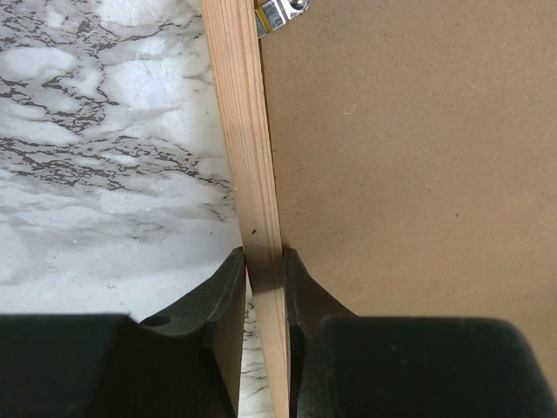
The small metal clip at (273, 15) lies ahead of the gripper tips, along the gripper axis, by 0.039 m.
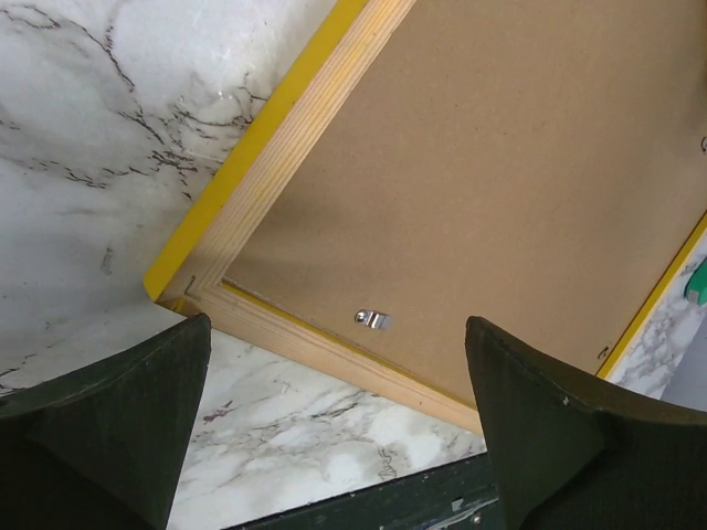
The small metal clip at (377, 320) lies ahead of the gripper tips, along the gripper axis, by 0.038 m.
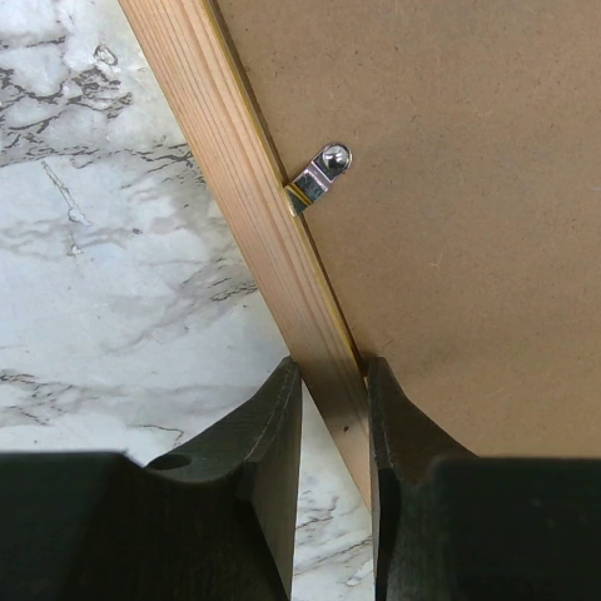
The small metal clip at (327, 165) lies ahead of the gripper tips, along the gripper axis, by 0.026 m.
